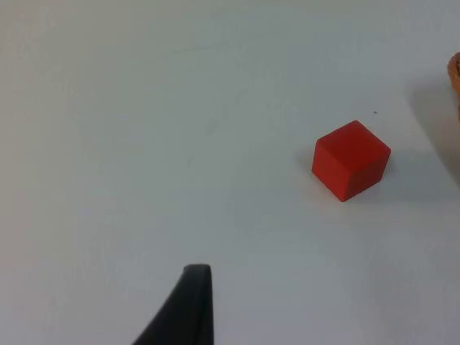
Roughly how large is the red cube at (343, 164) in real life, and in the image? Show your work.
True span ≈ 6.6 cm
Edges: (324, 184), (373, 135)
Span in the image = sqrt((373 - 324)^2 + (184 - 135)^2) = 69 px
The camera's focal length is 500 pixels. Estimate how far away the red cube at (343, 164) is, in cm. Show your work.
Depth = focal length * true span / span in the image = 500 * 6.6 / 69 = 47.8 cm
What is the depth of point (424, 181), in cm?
49.2
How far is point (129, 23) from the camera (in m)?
0.678
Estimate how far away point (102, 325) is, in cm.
40.4
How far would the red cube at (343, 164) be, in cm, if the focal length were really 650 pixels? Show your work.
Depth = focal length * true span / span in the image = 650 * 6.6 / 69 = 62.2 cm
